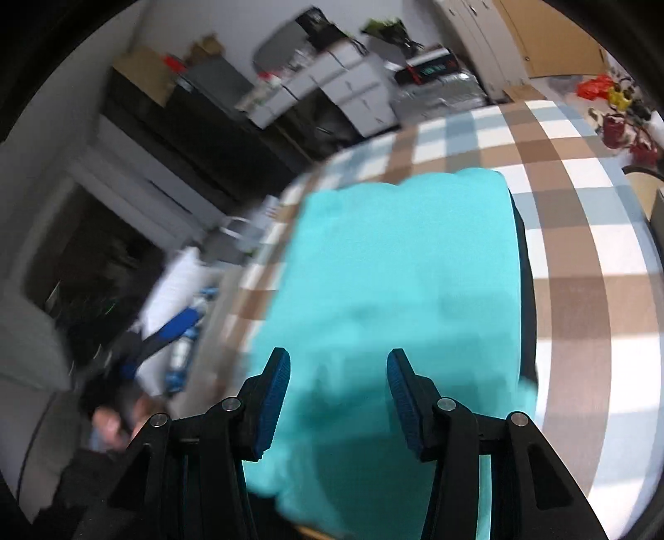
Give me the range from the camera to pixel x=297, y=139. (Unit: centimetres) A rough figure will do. Roughly 175 centimetres.
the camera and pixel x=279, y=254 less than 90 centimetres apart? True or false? True.
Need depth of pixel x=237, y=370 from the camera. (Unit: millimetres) About 363 millimetres from the camera.
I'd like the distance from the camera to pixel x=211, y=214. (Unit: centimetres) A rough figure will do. Somewhere near 267 centimetres.
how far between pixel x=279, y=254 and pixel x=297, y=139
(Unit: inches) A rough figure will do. Best guess: 67 inches.
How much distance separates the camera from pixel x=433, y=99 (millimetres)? Maybe 887 millimetres.
